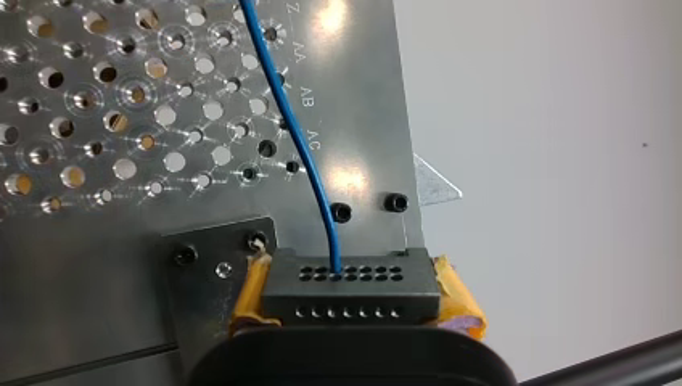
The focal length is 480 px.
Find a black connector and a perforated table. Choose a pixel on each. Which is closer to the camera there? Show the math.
Black connector: at (351, 282), depth ≈ 11.1 cm
Perforated table: at (97, 103), depth ≈ 20.0 cm
Compare the depths: 11.1 < 20.0
Closer: black connector
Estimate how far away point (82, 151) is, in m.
0.200
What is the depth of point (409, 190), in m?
0.243
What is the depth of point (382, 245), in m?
0.241
